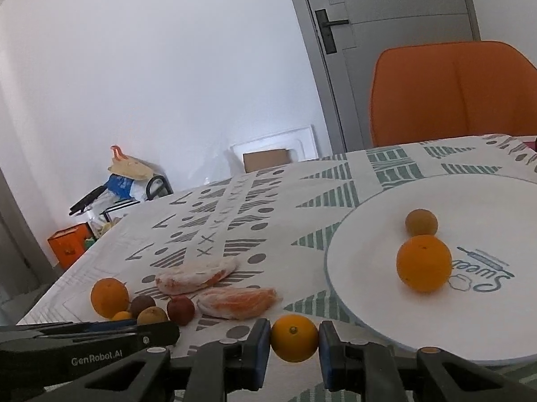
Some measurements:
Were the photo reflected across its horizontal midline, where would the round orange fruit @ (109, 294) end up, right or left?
Left
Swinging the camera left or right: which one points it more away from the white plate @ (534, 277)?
Left
